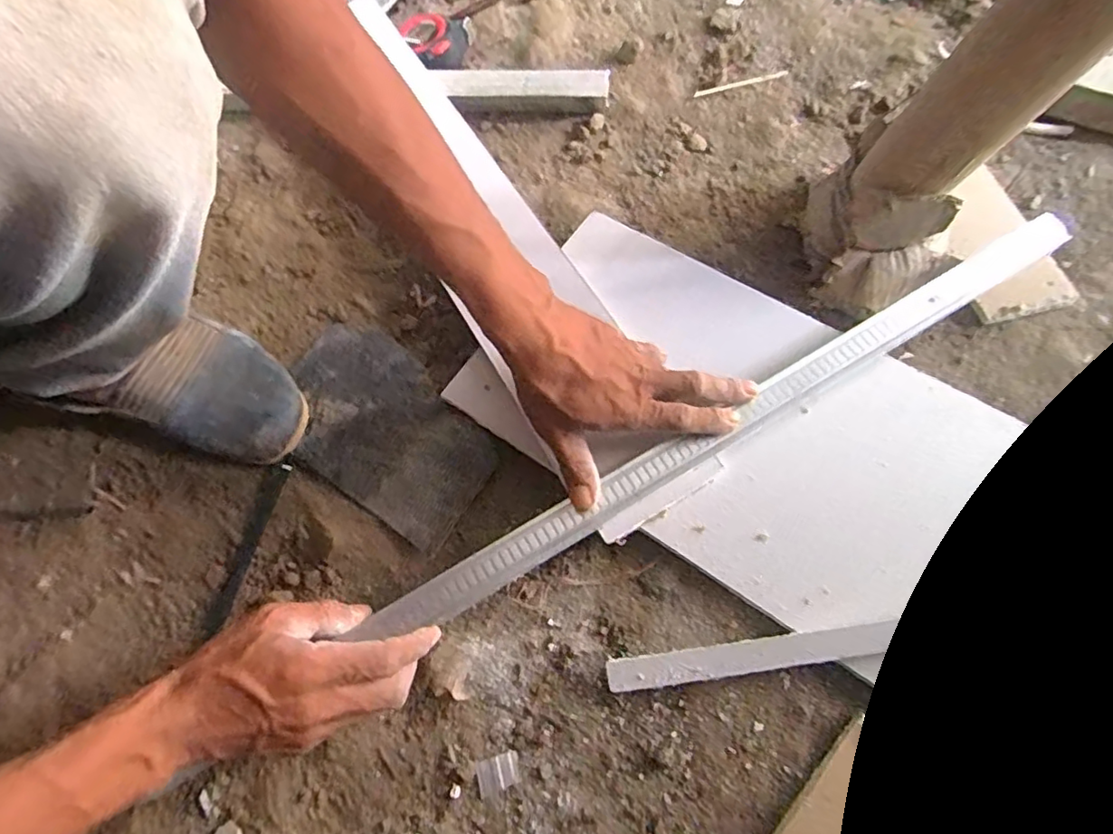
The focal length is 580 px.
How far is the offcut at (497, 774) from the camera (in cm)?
37.3
